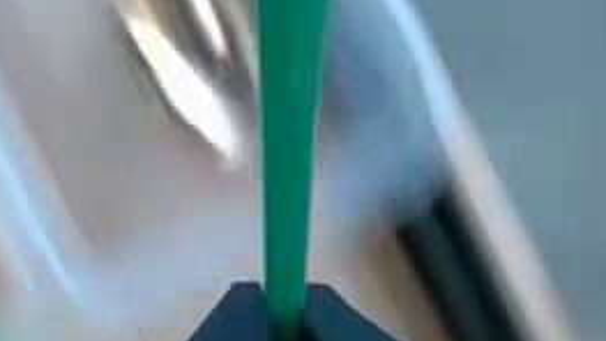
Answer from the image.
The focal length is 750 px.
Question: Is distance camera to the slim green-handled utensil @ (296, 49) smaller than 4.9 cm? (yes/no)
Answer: no

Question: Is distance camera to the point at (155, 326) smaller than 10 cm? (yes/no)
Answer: no

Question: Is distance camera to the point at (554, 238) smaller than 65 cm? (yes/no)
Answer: yes

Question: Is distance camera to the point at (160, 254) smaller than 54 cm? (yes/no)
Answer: yes

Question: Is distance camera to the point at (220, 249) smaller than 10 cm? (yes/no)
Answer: no

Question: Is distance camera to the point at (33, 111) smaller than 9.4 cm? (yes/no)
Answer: no

